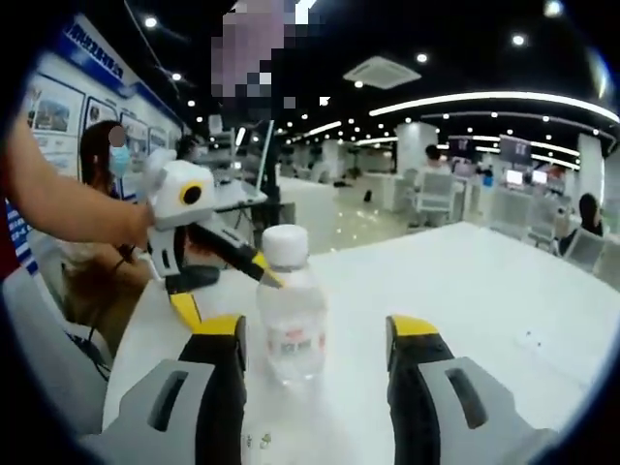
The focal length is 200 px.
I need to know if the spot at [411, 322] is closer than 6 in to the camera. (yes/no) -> Yes.
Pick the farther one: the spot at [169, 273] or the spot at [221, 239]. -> The spot at [221, 239].
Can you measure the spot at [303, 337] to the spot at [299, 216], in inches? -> 69.6 in.
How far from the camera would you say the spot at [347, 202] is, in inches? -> 184.3 in.
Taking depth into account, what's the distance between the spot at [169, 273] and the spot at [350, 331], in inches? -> 9.5 in.
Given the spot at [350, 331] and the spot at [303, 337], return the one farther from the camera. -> The spot at [350, 331].
